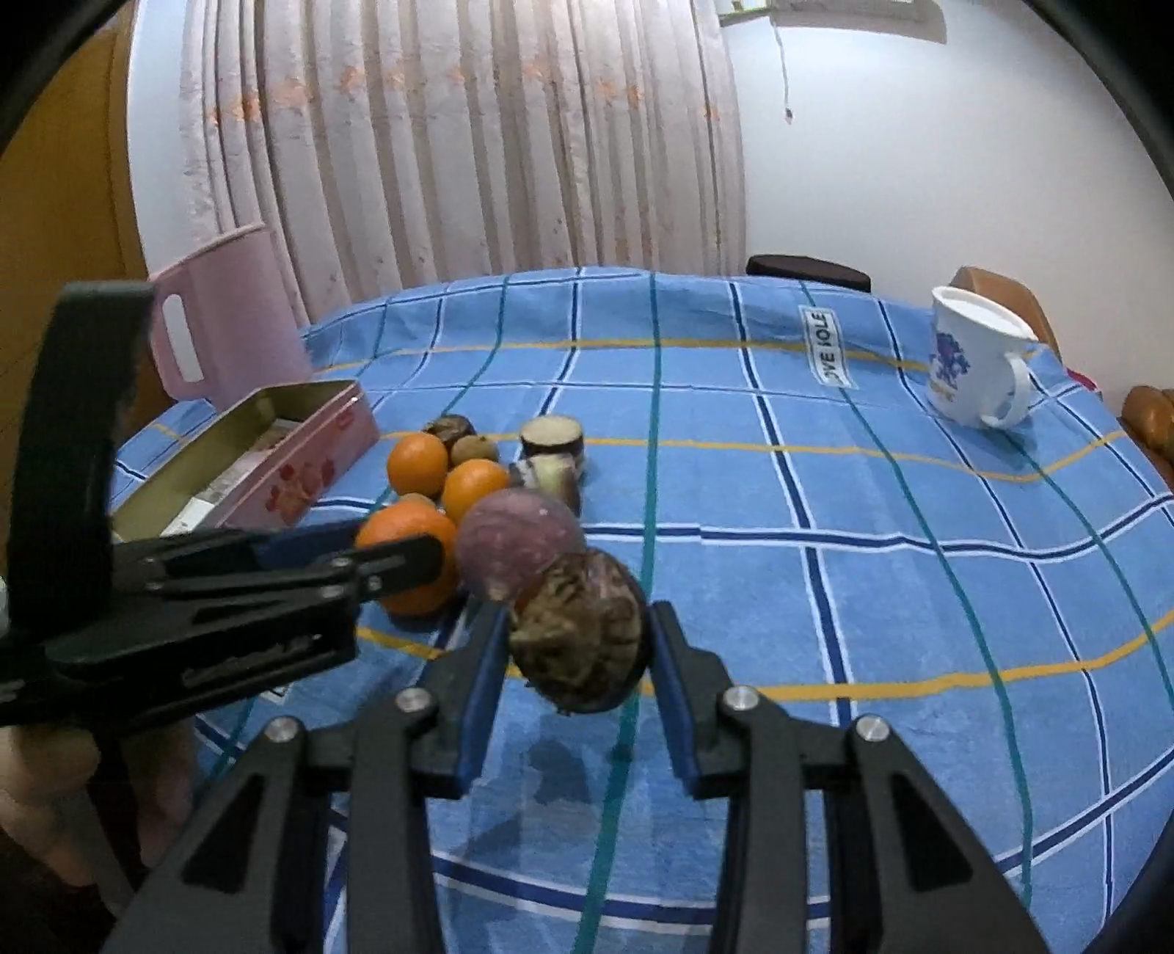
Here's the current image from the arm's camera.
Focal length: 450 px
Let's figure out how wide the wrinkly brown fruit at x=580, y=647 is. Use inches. 1.4
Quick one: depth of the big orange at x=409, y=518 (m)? 0.170
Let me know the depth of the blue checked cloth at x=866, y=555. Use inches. 6.8
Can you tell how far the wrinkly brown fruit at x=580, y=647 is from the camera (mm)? 98
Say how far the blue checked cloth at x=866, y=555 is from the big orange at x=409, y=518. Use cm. 20.0
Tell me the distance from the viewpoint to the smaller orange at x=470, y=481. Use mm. 207
